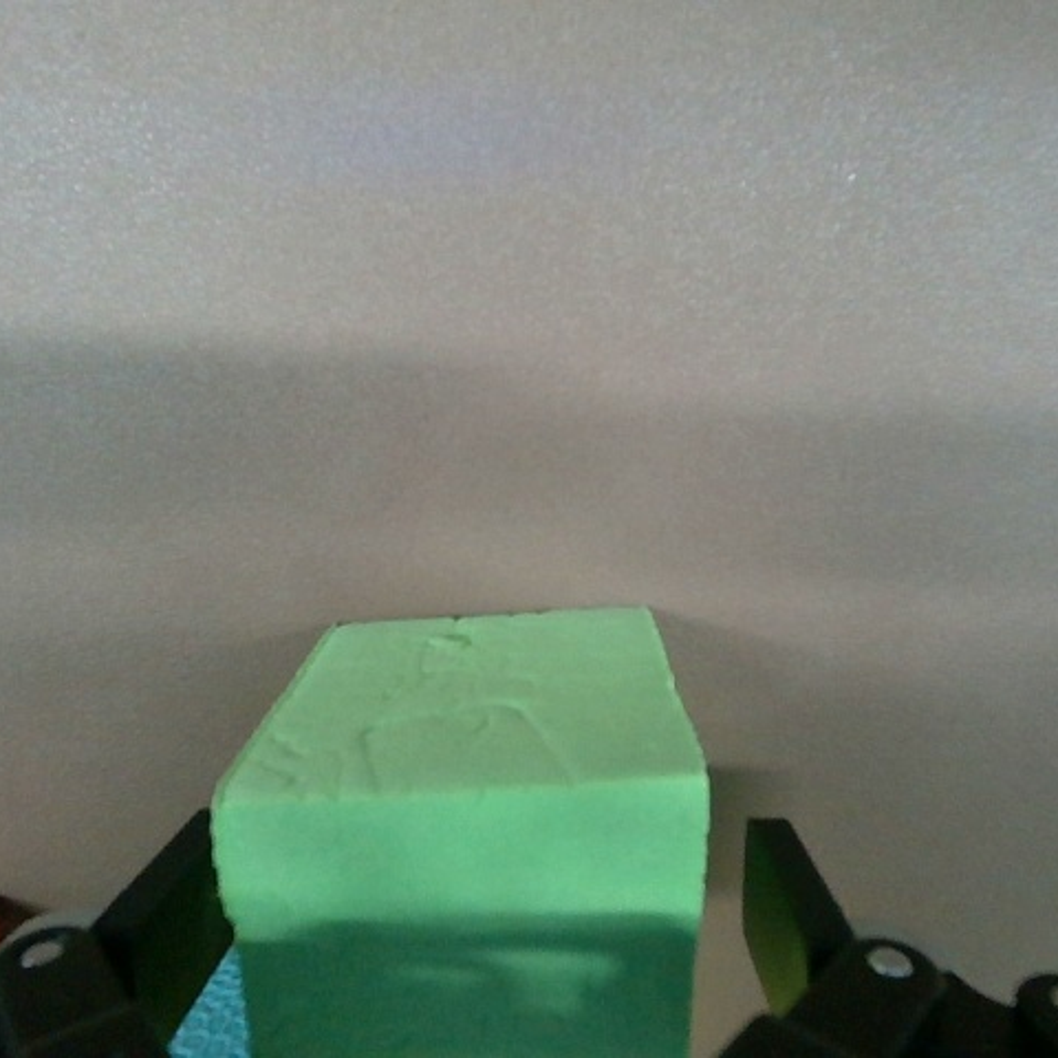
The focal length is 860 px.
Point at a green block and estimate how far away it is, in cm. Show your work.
Location: (461, 821)
Edges: (214, 833), (706, 833)
Size in the image = 706 - 214 = 492 px
Actual size ≈ 5.9 cm
Distance from the camera = focal length × actual size / size in the image = 860 × 5.9 / 492 = 10.3 cm
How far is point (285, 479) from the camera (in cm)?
14.8
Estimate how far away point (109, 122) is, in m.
0.13
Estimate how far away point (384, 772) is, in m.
0.11
